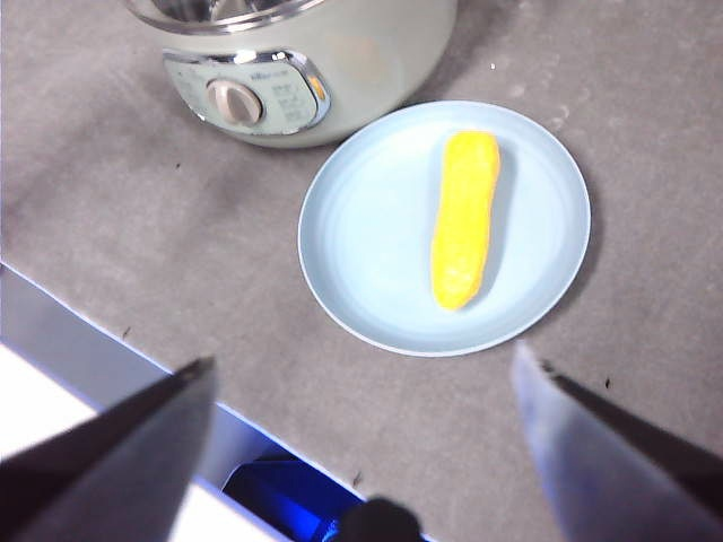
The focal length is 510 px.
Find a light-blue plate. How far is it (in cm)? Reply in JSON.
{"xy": [362, 250], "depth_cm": 37.7}
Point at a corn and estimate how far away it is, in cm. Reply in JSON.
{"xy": [464, 217], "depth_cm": 33.3}
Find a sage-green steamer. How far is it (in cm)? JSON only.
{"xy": [373, 58], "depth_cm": 35.4}
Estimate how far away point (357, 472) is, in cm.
31.8
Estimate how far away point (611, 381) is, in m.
0.30
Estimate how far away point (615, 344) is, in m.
0.31
